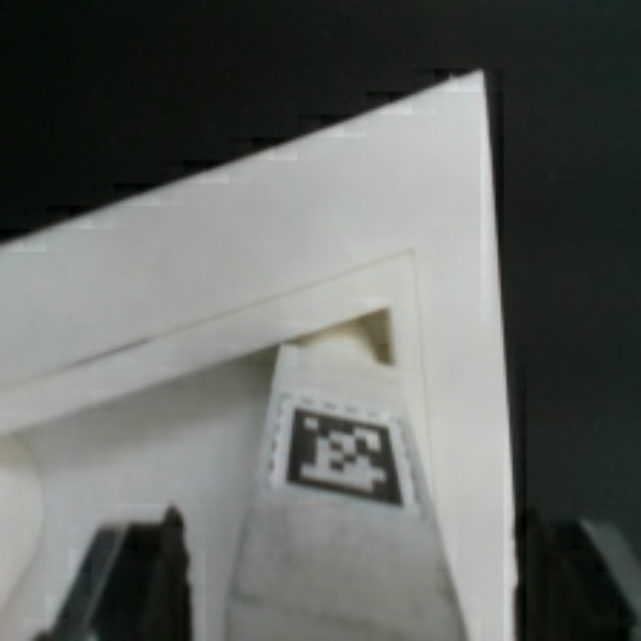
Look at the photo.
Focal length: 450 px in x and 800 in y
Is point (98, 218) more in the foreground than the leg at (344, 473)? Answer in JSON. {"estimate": false}
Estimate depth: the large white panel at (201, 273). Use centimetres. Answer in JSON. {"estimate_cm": 11.2}
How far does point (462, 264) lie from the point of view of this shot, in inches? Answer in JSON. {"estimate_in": 4.4}
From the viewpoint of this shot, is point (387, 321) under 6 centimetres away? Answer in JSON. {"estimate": false}
